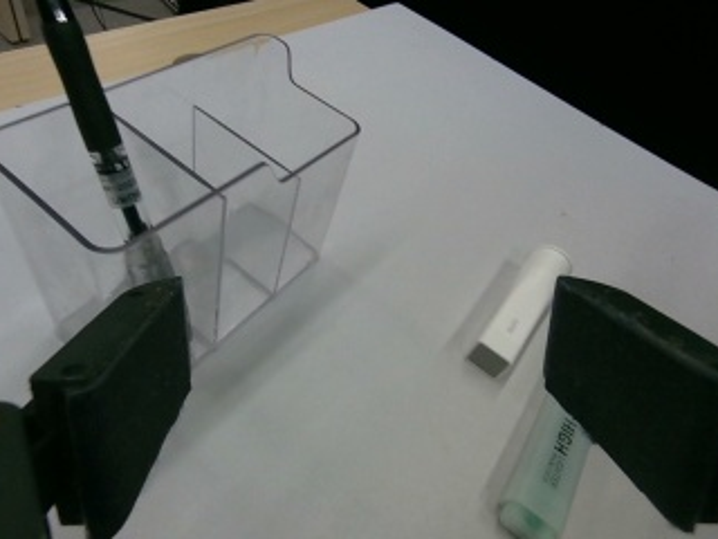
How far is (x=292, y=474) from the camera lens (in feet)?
0.64

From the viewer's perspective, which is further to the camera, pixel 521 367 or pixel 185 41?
pixel 185 41

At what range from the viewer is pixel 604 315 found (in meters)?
0.08

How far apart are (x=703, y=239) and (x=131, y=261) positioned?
412mm

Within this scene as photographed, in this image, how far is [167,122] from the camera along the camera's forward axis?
190mm

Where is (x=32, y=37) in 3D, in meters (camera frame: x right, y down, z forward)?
(-1.019, -0.727, 1.440)

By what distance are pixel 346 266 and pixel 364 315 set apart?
3.4cm

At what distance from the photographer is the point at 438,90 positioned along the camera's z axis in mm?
429

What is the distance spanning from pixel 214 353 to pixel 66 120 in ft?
0.38

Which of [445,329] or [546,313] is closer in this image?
[445,329]

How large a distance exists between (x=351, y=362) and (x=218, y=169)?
110mm

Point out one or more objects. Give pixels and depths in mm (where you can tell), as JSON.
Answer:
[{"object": "clear two-compartment container", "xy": [194, 203]}, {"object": "green highlighter", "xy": [541, 472], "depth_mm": 210}, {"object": "black pen", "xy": [95, 124], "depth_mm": 147}, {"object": "white eraser", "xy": [521, 306], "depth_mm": 259}]

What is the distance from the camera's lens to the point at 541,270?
0.909ft

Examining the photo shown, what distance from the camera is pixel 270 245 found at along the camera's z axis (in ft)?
0.66

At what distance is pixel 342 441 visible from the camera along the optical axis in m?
0.21

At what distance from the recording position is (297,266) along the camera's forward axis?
25.2 cm

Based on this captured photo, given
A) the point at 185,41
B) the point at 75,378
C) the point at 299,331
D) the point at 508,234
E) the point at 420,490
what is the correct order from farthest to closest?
the point at 185,41 → the point at 508,234 → the point at 299,331 → the point at 420,490 → the point at 75,378

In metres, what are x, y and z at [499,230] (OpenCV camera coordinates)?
(0.093, -0.026, 0.330)
